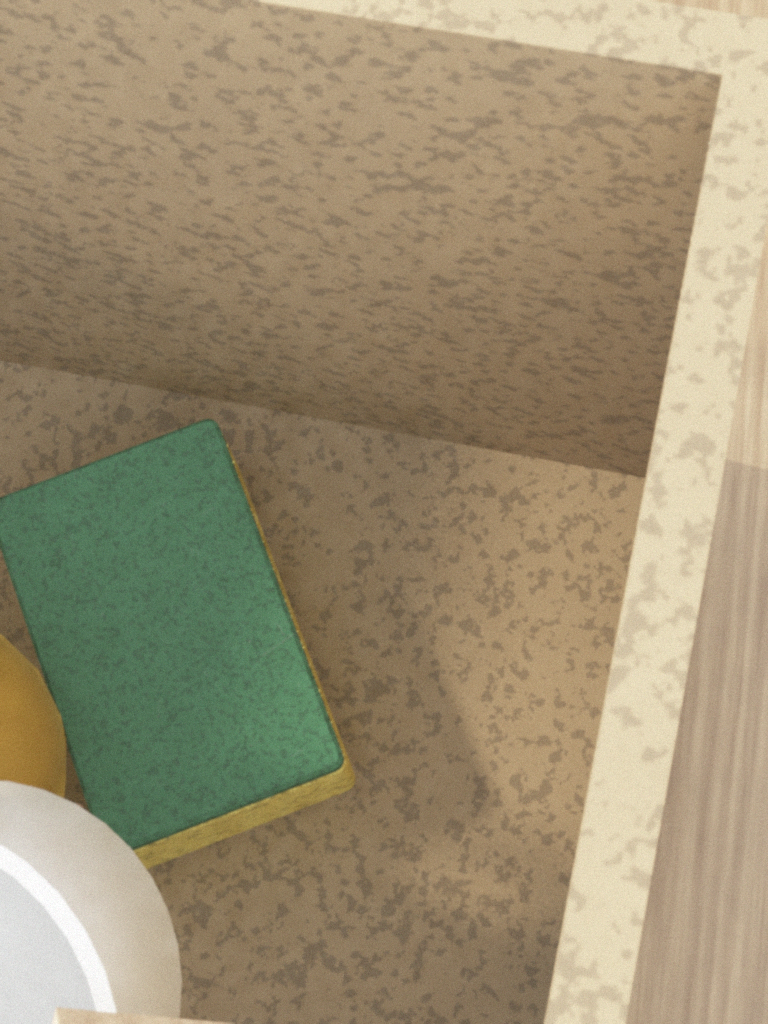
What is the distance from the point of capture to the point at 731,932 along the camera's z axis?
494mm

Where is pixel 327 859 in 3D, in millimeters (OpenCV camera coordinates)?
(-14, 85, 502)

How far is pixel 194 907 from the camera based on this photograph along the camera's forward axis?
19.73 inches

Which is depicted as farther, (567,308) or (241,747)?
(241,747)

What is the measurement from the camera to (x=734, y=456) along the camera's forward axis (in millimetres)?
526

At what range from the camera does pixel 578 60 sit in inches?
12.56

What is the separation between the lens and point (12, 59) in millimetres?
362

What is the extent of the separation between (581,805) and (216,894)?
0.091m

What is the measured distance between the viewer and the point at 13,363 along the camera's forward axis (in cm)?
54.2

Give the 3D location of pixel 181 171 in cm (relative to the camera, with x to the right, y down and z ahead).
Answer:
(-3.9, -6.5, 39.4)

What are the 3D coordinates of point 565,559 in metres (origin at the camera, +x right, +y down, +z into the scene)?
(0.046, 0.012, 0.518)

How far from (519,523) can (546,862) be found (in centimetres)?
8.5

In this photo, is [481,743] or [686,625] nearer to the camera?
[686,625]

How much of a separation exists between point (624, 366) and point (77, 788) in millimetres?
175

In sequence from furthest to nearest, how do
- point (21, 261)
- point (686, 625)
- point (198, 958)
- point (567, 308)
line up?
point (198, 958) > point (21, 261) > point (567, 308) > point (686, 625)

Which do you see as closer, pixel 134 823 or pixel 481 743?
pixel 134 823

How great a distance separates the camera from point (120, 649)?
48.0 centimetres

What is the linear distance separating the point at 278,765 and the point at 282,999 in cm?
6.4

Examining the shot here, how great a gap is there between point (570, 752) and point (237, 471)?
4.19 inches

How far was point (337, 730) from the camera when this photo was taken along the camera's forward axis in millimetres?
503

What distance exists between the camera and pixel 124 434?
535 mm

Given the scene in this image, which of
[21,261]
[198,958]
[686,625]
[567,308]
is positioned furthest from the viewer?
[198,958]

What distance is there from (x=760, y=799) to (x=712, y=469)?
22.3cm
